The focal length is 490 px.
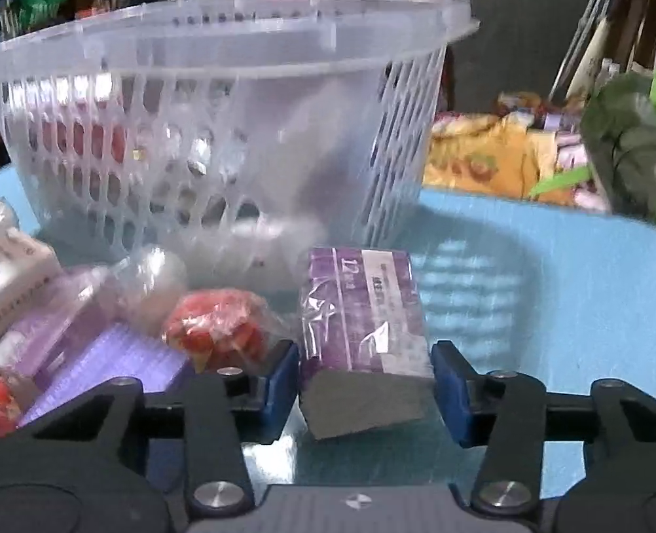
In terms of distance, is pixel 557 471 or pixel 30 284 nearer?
pixel 557 471

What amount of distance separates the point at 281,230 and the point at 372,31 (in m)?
0.086

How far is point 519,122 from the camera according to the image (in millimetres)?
1352

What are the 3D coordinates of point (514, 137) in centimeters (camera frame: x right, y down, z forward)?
(42.9, -29.5, 104.4)

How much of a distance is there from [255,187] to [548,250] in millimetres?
171

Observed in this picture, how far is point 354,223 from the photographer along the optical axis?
0.206 m

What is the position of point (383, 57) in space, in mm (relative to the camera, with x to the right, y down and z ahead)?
(17, -67, 146)

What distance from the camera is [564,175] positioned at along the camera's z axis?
0.701m

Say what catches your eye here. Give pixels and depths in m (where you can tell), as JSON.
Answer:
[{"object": "blue table", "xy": [600, 282], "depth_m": 0.230}, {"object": "purple wrapped box", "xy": [364, 314], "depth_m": 0.140}, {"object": "clear basket", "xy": [215, 39]}]

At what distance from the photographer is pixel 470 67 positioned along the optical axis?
93.30 inches

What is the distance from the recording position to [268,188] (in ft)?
0.596

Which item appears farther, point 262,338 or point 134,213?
point 134,213

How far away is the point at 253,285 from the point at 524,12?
253.3cm

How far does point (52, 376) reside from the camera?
0.160 meters

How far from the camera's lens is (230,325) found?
0.169 metres

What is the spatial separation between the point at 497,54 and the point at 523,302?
8.122ft

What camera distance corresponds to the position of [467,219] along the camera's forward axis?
0.292 meters

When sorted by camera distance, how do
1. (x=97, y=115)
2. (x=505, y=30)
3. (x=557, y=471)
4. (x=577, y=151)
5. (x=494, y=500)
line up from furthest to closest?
(x=505, y=30), (x=577, y=151), (x=97, y=115), (x=557, y=471), (x=494, y=500)
